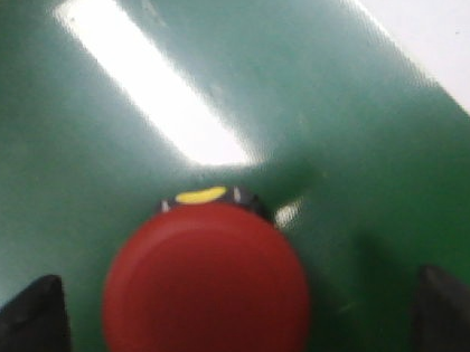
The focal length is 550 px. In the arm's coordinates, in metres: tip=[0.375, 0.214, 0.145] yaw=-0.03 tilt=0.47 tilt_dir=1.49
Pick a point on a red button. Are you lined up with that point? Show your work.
Red button: at (207, 304)
Where the gripper would land: (251, 314)
Offset right in the image: about -0.009 m
Offset up in the image: about 0.003 m
Image right, in the arm's axes = (cos(yaw), sin(yaw)) = (cos(-0.03), sin(-0.03)) = (1.000, -0.030)
Image up, in the arm's axes = (-sin(yaw), cos(yaw)) = (0.030, 1.000)
Move = offset right * image right + offset up * image up = -0.009 * (1.000, -0.030) + 0.003 * (0.030, 1.000) = (-0.009, 0.003) m
Goal = tip + move = (0.375, 0.214) + (-0.009, 0.003) = (0.366, 0.217) m
Length of the move = sqrt((-0.009)^2 + 0.003^2) = 0.009 m
Lined up (within 0.02 m)? 0.009 < 0.02, so yes
